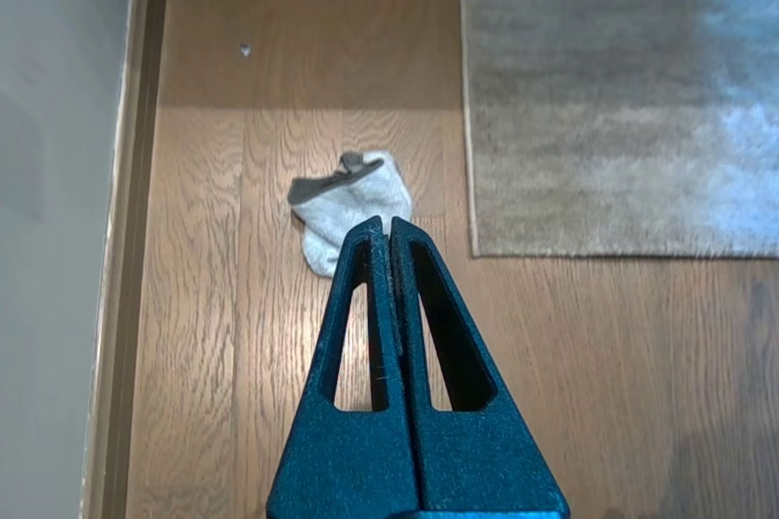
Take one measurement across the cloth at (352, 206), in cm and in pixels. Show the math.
Actual span ≈ 13.1 cm
Edges: (303, 233), (402, 180)
Span in the image = √((402 - 303)² + (233 - 180)²) = 112 px
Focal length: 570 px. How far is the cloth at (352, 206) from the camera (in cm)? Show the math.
Distance from the camera = focal length × actual span / span in the image = 570 × 13.1 / 112 = 66.7 cm
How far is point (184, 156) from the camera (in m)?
0.717
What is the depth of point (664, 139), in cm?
70.0
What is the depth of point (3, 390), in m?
0.446
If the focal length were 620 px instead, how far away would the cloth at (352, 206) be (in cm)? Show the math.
Distance from the camera = focal length × actual span / span in the image = 620 × 13.1 / 112 = 72.5 cm
